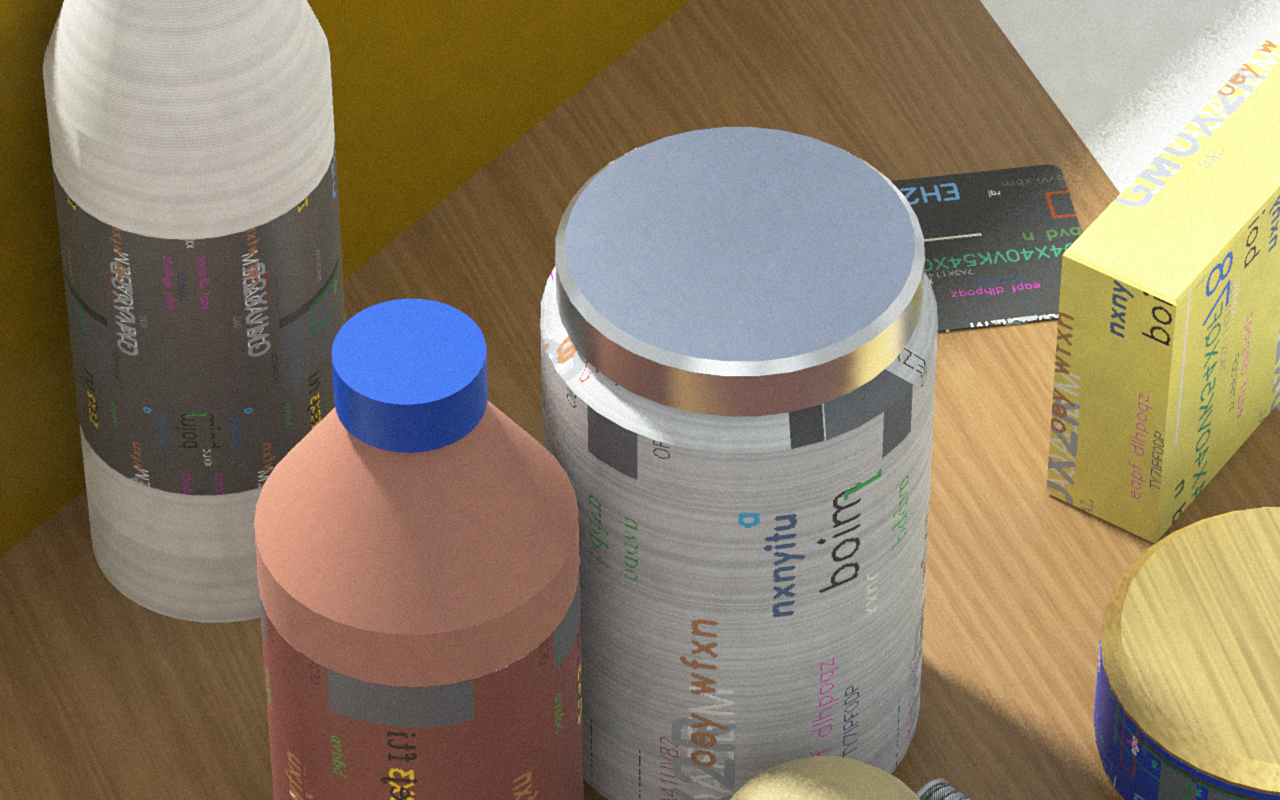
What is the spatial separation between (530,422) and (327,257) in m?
0.11

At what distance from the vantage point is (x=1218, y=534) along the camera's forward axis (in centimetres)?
117.1

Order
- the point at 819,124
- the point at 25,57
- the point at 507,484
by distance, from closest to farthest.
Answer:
1. the point at 507,484
2. the point at 25,57
3. the point at 819,124

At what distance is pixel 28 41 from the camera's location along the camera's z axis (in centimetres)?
113.7

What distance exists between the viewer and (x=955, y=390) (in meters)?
1.25

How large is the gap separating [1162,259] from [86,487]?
0.24 meters

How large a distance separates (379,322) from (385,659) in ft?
0.22

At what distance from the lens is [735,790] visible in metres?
1.14

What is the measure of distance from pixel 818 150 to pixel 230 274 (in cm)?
12.8

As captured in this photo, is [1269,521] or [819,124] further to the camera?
[819,124]

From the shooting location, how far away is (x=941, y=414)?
124.9 cm

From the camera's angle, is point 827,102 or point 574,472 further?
point 827,102

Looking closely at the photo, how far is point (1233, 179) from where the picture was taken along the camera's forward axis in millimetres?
1195

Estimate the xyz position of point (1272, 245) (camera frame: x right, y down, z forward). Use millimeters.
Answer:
(141, -34, 1203)

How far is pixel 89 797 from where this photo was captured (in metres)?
1.16

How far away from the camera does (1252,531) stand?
1.17m

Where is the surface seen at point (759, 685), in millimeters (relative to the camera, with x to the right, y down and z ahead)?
(25, 59, 1115)

